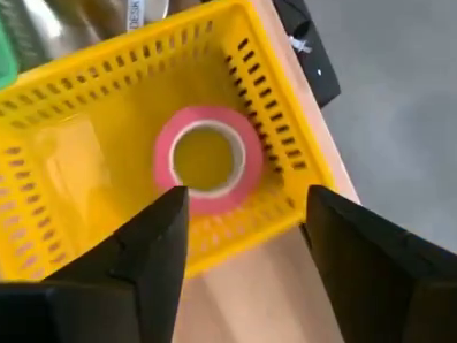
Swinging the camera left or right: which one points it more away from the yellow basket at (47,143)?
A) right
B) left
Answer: A
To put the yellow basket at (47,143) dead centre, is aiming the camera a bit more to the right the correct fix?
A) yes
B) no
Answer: B
